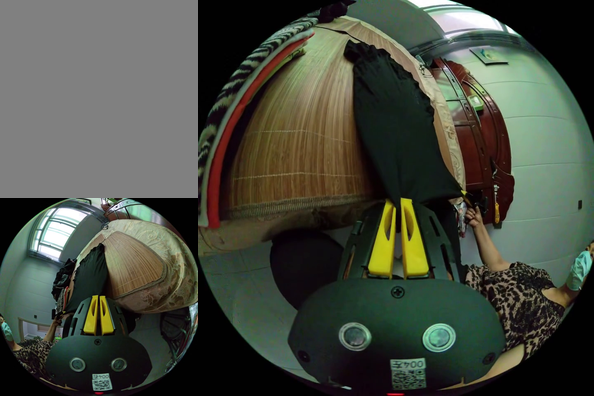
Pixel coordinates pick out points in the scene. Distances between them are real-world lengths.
Straight-line distance, point x=310, y=246 to point x=327, y=192: 4 in.
The depth of point x=322, y=226 exceeds that of point x=327, y=192 by 1 in.
Comparing how far point x=344, y=193 and point x=442, y=143 are from the camera, the farther is point x=442, y=143.
The depth at point x=469, y=250 is 50 in.
From where the picture was taken, point x=301, y=140 is about 5 in away.
